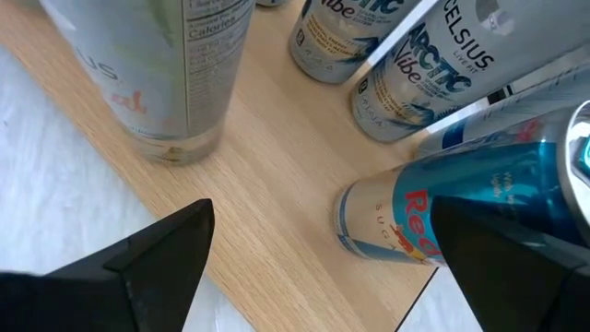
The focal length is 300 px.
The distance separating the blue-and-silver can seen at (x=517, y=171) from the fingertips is 6 centimetres.
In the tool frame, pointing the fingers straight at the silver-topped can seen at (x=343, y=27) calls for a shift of 2 centimetres right and 7 centimetres up.
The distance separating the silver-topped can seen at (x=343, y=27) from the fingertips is 11 centimetres.
